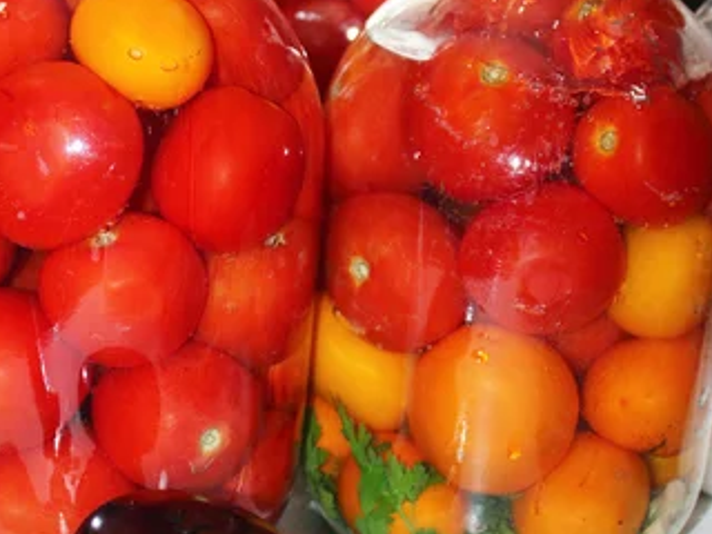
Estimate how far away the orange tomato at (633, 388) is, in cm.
68.3
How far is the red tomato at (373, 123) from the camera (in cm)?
69.5
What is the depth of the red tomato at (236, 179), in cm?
61.5
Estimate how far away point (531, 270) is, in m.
0.65
